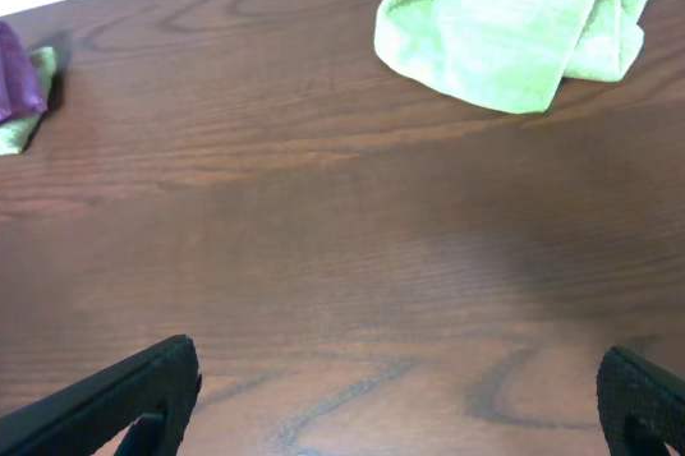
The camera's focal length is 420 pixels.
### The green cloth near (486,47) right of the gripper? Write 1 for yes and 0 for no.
1

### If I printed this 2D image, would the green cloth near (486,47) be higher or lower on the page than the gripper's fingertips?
higher

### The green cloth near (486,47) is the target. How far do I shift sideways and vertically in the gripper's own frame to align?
right by 7.6cm; up by 6.2cm

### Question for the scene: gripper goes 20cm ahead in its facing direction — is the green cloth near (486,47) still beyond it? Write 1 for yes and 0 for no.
1

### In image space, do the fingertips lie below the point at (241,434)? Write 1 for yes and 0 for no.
0

